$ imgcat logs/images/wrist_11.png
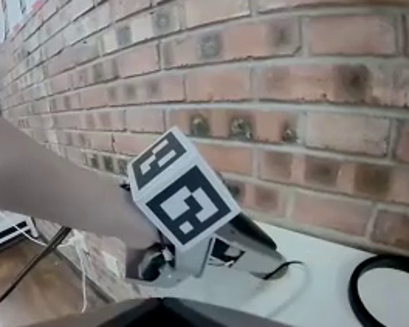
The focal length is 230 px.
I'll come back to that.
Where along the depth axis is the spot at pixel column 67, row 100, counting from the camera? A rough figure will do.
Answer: 62 centimetres
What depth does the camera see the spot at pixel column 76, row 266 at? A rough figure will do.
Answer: 109 centimetres
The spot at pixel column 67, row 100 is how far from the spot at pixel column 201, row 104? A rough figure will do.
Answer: 48 centimetres
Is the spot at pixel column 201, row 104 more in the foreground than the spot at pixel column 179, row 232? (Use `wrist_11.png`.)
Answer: no
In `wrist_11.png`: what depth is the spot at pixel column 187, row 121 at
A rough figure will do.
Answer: 41 centimetres
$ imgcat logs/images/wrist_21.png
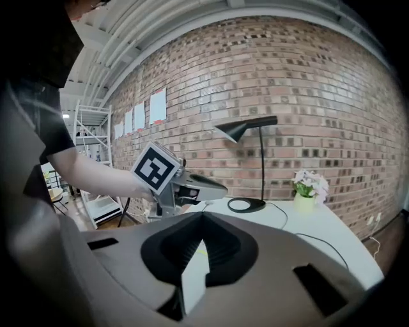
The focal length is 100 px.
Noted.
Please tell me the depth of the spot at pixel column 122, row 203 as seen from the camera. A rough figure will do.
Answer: 129 centimetres
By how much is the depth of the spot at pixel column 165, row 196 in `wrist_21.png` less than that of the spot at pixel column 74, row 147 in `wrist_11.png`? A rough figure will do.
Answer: 52 centimetres
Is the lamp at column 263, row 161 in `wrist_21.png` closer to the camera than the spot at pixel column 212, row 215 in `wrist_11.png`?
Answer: no
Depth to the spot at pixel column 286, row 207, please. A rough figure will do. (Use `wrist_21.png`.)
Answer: 39 centimetres
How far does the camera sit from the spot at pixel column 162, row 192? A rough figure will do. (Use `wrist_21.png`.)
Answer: 15 centimetres
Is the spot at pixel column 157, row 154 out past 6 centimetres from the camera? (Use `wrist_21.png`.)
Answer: yes
